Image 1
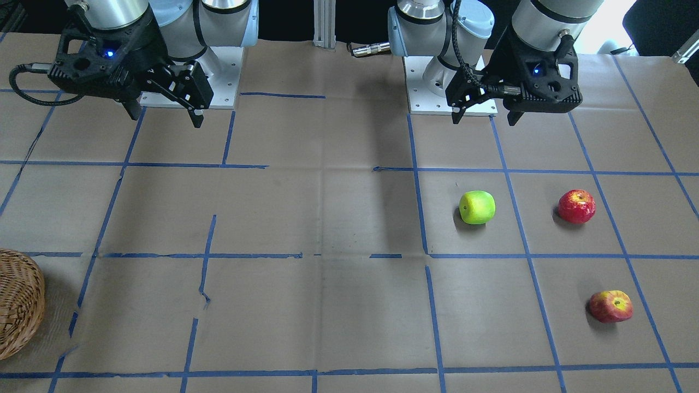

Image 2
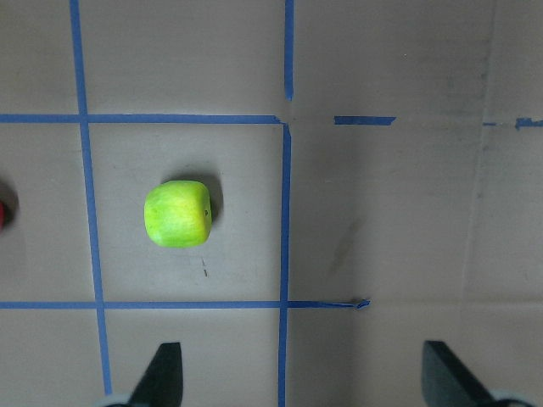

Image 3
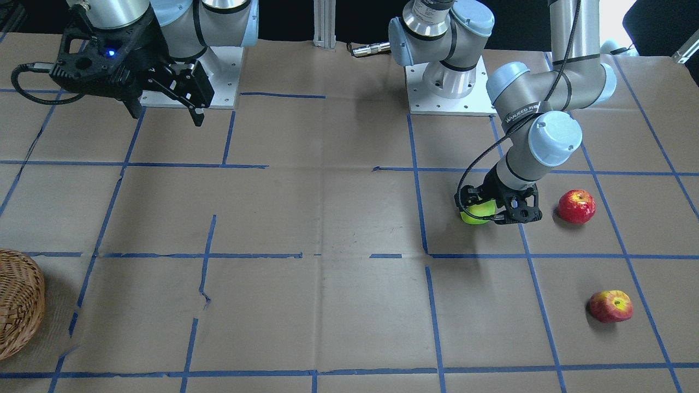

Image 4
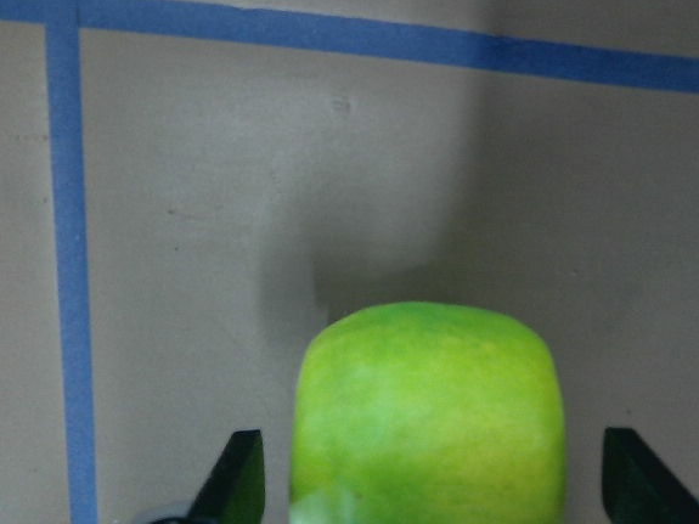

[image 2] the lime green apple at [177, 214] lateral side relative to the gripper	left
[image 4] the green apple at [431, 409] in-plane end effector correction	left by 4 millimeters; up by 23 millimeters
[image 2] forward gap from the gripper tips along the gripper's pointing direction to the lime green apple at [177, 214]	256 millimeters
